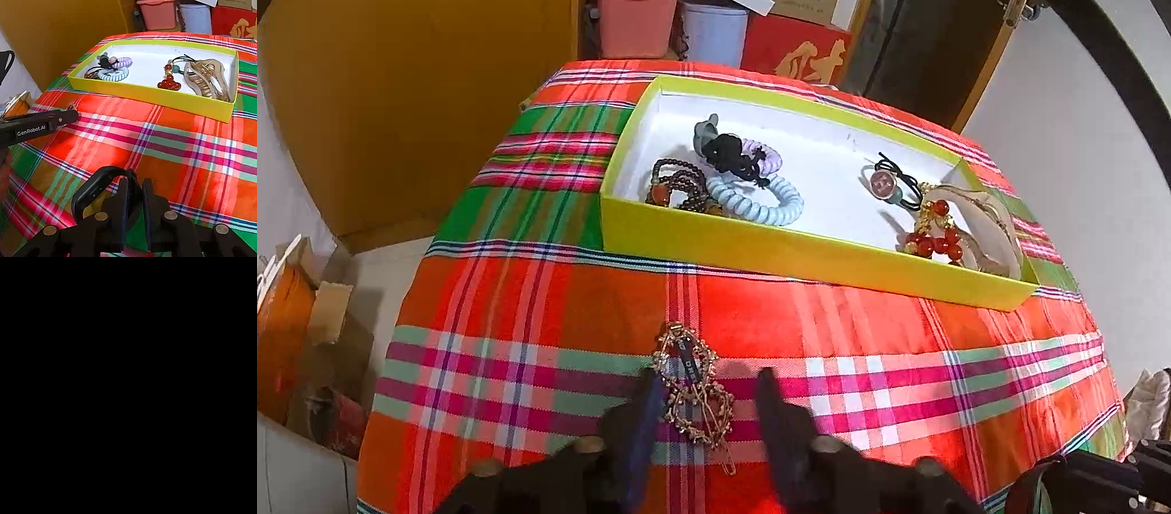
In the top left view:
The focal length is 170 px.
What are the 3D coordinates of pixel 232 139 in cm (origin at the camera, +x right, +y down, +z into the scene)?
(11.8, 1.0, 16.3)

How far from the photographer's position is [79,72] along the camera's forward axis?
0.310 meters

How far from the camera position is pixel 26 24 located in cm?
69.5

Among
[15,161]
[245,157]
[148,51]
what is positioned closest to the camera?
[245,157]

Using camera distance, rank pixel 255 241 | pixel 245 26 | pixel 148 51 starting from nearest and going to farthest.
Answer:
1. pixel 255 241
2. pixel 148 51
3. pixel 245 26

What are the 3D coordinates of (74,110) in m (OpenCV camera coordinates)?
(-0.081, -0.029, 0.241)

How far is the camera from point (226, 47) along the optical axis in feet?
0.967

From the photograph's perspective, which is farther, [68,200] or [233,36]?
[233,36]

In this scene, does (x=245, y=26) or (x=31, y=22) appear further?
(x=245, y=26)

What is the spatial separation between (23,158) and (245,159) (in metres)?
0.313

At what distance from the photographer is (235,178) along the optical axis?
5.33 inches

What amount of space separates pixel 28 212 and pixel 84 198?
0.132m

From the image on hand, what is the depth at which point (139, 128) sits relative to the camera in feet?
0.679

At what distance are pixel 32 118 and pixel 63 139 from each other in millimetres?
79

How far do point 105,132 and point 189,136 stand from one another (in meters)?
0.107

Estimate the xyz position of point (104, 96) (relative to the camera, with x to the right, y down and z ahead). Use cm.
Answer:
(-4.0, -5.4, 27.0)

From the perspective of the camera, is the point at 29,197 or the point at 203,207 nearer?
the point at 203,207

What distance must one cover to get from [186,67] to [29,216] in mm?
303

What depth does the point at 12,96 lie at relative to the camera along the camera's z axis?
3.148 feet

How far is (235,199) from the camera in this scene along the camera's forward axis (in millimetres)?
123

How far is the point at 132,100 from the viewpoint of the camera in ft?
0.804

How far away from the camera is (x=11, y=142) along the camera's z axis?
129 millimetres

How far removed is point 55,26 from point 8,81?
52.5cm
